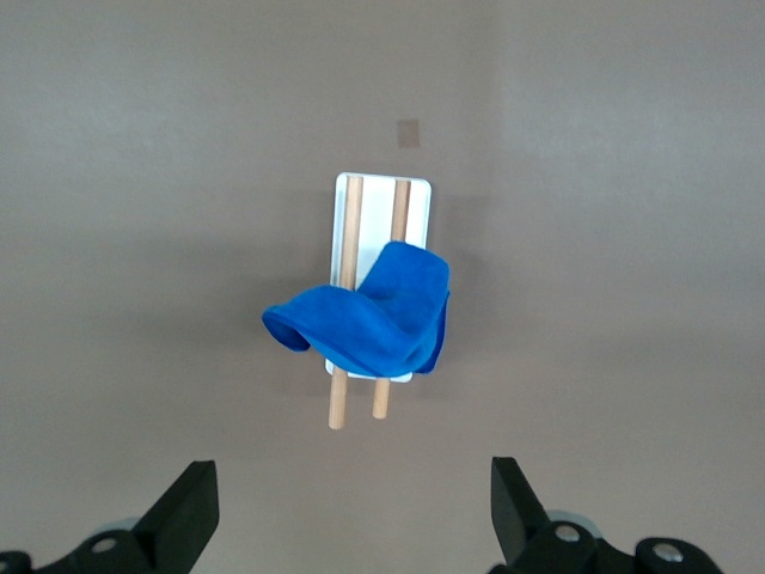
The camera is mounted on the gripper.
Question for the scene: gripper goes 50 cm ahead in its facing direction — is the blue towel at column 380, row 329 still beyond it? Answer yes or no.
no
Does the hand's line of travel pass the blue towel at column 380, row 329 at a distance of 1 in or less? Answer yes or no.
yes
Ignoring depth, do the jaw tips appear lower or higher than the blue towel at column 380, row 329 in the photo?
lower
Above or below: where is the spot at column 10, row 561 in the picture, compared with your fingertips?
below
